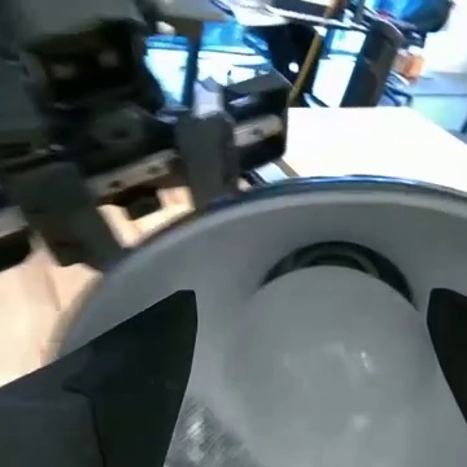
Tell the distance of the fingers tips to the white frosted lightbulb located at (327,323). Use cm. roughly 2.8 centimeters
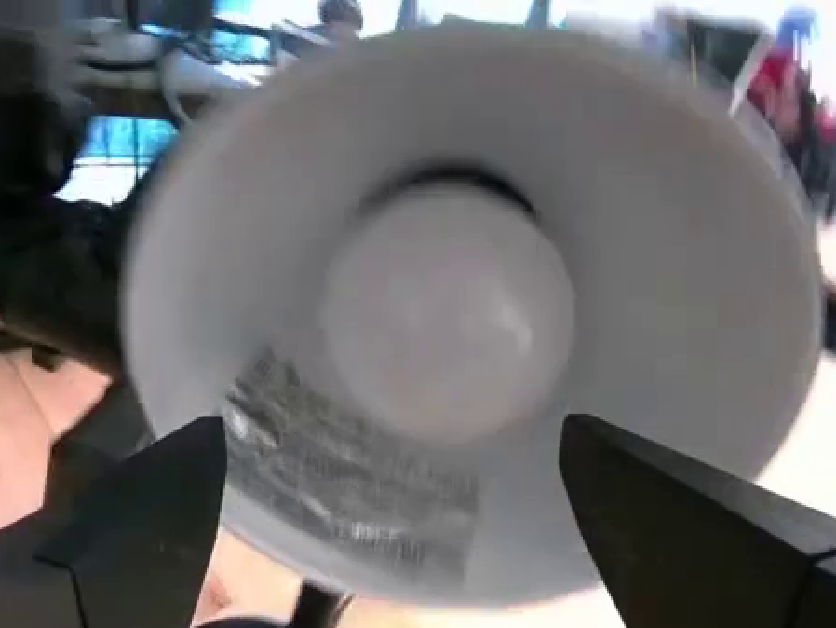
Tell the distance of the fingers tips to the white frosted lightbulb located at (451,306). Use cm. roughly 6.4 centimeters
